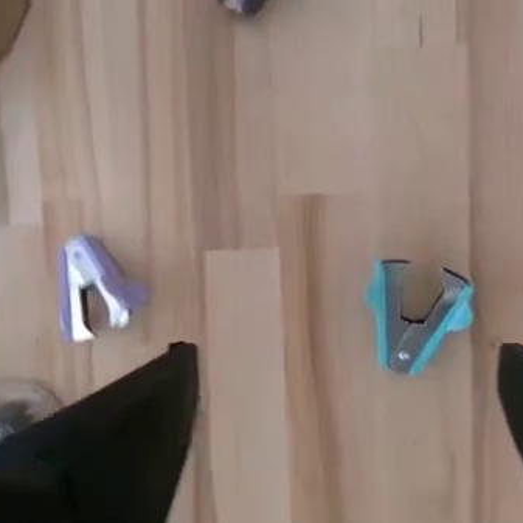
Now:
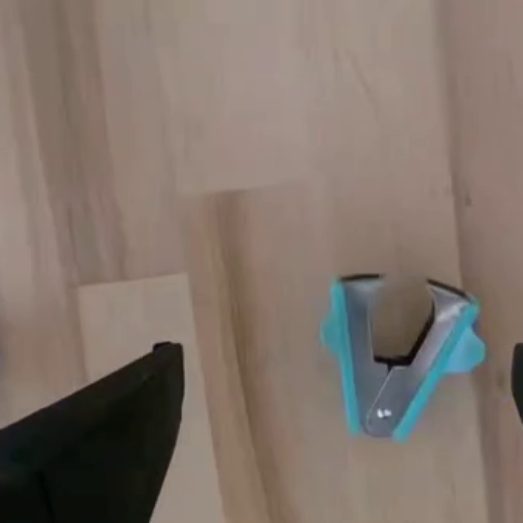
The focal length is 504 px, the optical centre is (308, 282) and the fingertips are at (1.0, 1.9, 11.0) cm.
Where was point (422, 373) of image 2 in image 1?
[431, 330]
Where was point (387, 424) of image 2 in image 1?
[405, 364]
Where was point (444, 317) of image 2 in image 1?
[449, 294]
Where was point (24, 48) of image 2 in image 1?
[185, 84]
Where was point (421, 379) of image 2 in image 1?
[430, 334]
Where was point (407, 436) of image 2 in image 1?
[419, 374]
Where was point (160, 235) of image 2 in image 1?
[263, 220]
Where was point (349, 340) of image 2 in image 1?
[385, 304]
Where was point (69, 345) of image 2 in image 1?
[195, 289]
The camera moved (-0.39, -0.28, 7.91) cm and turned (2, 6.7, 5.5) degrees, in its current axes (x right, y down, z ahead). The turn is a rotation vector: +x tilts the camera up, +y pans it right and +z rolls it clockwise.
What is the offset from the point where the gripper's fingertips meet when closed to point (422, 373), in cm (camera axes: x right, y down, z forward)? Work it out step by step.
In image 1: (431, 330)
Lens distortion: small
Corrected for the turn = (431, 330) rotated by (-2, -6.7, -5.5) degrees = (375, 338)
Disparity in x = 375 - 422 = -47 px
Pixels from centre = 375 - 308 = 67 px
Depth = (focal length * move right - pixels from centre * move ahead) / disparity = (504 * (-0.39) - 67 * 7.91) / (-47) = (-196.56 - 529.97) / (-47) = -726.53 / (-47) = 15.5 cm
Right of the camera = (x - centre x) * depth / focal length = (422 - 308) * 15.5 / 504 = 3.5 cm
Down from the camera = (y - centre y) * depth / focal length = (373 - 282) * 15.5 / 504 = 2.8 cm
From the fingertips = (right, down, depth) - fingertips = (3.5, 2.8, 15.5) - (1.0, 1.9, 11.0) = (2.5, 0.9, 4.5) cm
Between the fingers? no
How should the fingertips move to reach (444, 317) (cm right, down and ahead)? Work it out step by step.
In image 1: (449, 294)
Lens distortion: small
Corrected for the turn = (449, 294) rotated by (-2, -6.7, -5.5) degrees = (389, 301)
Disparity in x = 389 - 444 = -55 px
Pixels from centre = 389 - 308 = 81 px
Depth = (focal length * move right - pixels from centre * move ahead) / disparity = (504 * (-0.39) - 81 * 7.91) / (-55) = (-196.56 - 640.71) / (-55) = -837.27 / (-55) = 15.2 cm
Right of the camera = (x - centre x) * depth / focal length = (444 - 308) * 15.2 / 504 = 4.1 cm
Down from the camera = (y - centre y) * depth / focal length = (317 - 282) * 15.2 / 504 = 1.1 cm
From the fingertips = (right, down, depth) - fingertips = (4.1, 1.1, 15.2) - (1.0, 1.9, 11.0) = (3.1, -0.8, 4.2) cm
Between the fingers? no
